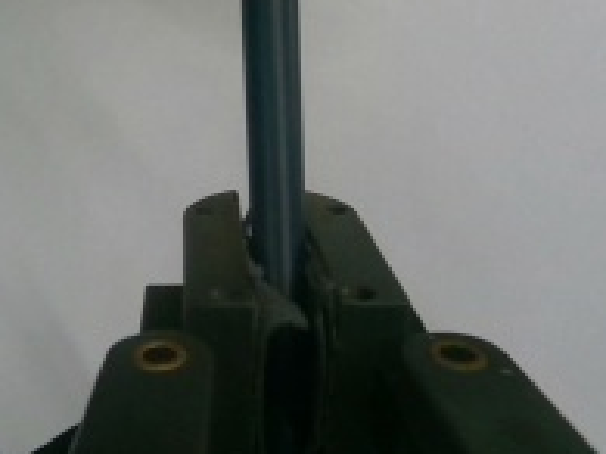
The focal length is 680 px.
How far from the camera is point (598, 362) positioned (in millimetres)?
210

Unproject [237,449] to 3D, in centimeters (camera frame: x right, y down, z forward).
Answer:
(-0.8, 2.5, 7.7)

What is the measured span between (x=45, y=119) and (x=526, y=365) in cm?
16.6

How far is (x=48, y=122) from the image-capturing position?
213 mm

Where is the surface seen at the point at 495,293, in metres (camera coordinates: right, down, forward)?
(0.057, 0.020, 0.215)

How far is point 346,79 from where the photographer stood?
10.04 inches

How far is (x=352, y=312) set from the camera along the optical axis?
0.255 ft

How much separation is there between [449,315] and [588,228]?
0.216 ft

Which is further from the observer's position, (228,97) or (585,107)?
(585,107)

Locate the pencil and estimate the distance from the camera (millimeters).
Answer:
(271,35), 85 millimeters

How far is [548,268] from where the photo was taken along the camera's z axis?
8.88 inches

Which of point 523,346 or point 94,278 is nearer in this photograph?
point 94,278

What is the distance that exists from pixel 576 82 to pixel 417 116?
0.244ft

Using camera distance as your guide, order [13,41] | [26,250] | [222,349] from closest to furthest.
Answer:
1. [222,349]
2. [26,250]
3. [13,41]

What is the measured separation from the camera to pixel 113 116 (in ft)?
0.722

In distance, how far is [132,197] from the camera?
20.4 cm

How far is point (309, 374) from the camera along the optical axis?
8.3cm

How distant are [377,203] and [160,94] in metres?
0.083
